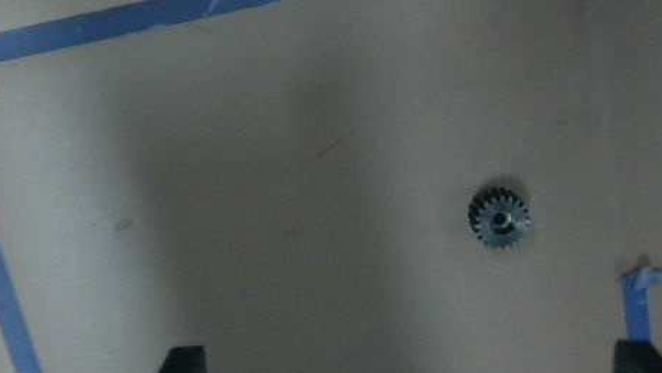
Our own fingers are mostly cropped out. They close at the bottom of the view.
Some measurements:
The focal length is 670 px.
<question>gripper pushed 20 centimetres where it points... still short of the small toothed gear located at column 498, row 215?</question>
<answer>No</answer>
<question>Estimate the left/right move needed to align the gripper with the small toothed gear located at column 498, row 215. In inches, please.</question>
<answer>1.7 inches right</answer>
